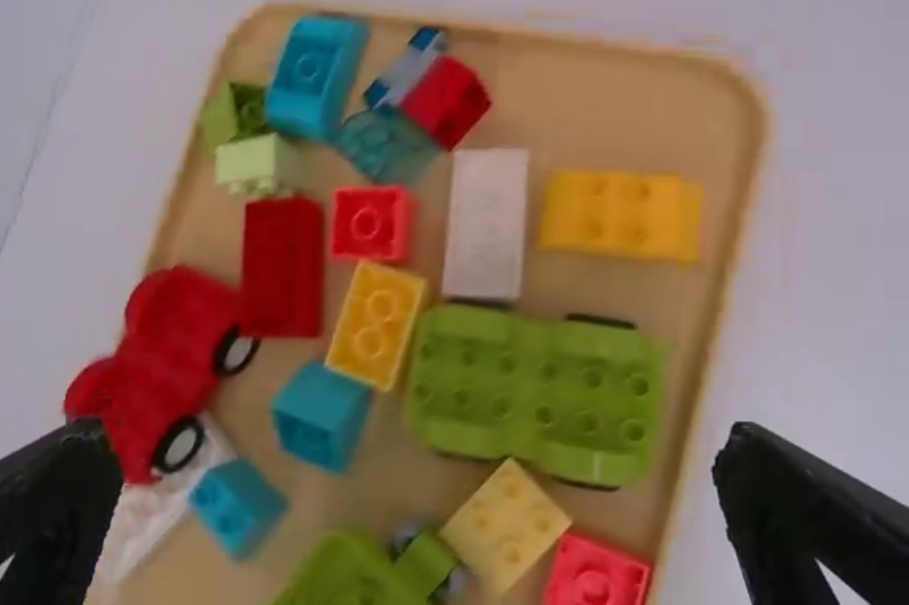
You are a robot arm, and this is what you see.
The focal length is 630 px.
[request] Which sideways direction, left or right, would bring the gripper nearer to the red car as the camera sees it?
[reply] left
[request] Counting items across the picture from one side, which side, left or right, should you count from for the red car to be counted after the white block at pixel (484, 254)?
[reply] right
